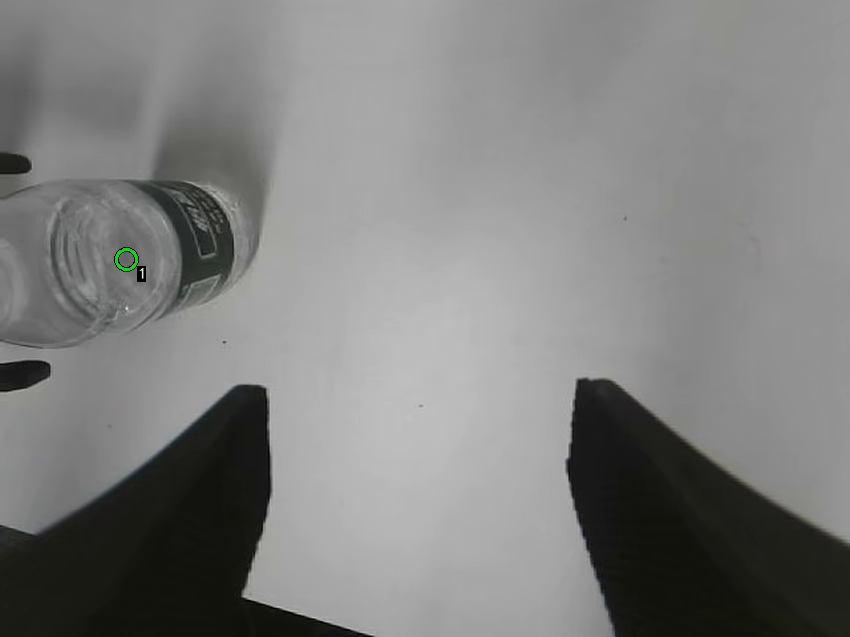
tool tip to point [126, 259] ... 14.1 cm
